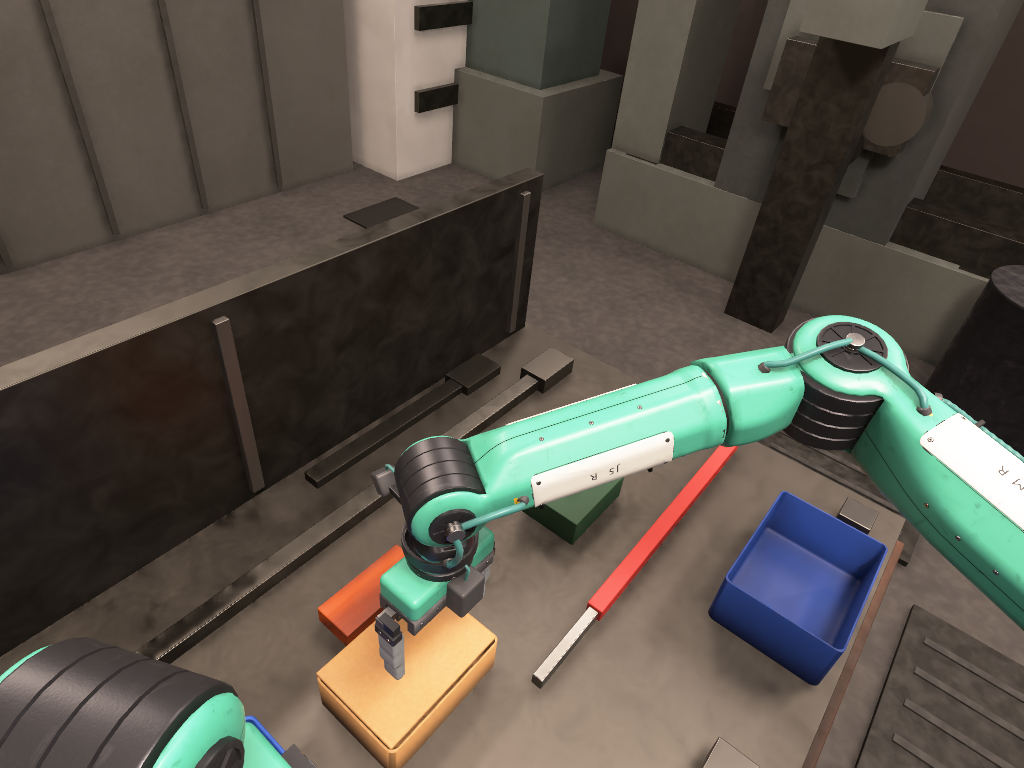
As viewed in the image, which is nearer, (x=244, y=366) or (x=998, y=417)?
(x=244, y=366)

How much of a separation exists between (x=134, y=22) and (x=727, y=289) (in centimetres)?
305.8

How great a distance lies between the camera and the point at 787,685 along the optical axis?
85.7 centimetres

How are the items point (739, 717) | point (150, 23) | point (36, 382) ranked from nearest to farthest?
point (36, 382)
point (739, 717)
point (150, 23)

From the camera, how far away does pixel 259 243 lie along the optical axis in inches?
132.60

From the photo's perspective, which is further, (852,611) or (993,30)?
(993,30)

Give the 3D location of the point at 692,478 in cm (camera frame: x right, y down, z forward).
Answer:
(30.4, 15.9, 110.4)

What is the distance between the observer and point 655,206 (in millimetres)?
3592

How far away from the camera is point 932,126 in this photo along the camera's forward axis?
2.651 metres

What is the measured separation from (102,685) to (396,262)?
2.823 ft

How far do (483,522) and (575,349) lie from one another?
91.8cm

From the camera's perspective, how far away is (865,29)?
2156 millimetres

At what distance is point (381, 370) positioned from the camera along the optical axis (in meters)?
1.122

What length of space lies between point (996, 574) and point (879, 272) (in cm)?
295.3

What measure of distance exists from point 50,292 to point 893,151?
361.7 centimetres

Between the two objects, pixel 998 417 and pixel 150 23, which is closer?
pixel 998 417

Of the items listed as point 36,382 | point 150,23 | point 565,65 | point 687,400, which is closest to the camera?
point 687,400

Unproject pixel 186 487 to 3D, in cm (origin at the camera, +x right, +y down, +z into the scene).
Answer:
(-44.8, 14.2, 90.0)

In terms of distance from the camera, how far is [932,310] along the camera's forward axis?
9.687ft

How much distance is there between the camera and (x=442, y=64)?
4.006 meters

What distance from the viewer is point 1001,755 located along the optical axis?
5.370 ft

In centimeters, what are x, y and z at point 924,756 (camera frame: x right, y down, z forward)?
(101.4, 91.6, 160.9)

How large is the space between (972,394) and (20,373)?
2.937m
